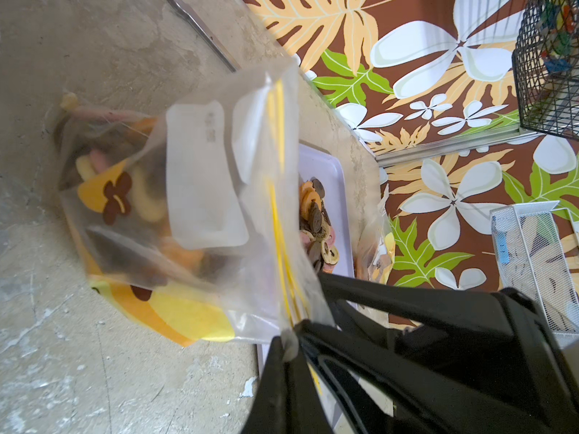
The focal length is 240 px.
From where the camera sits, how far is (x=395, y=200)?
2.622 ft

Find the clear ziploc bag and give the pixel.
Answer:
[202,209]

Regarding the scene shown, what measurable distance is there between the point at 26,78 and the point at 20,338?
12.7 cm

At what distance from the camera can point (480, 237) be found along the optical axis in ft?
2.174

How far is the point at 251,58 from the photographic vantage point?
287 millimetres

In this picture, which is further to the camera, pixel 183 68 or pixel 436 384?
pixel 183 68

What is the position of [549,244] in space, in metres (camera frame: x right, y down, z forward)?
(0.611, 0.060, 0.587)

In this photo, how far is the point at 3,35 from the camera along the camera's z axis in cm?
12.1

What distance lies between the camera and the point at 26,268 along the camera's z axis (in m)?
0.122

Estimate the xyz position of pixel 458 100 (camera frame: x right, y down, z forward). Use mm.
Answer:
(367, -239, 535)

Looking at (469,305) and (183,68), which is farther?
(183,68)

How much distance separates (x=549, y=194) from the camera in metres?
0.600

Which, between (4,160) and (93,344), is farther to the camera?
(93,344)

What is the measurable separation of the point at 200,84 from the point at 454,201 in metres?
0.741

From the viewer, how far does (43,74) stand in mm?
133

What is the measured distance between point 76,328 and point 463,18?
538 millimetres

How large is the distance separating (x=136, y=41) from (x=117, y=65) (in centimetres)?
2.8

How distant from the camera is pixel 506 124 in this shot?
2.077 feet
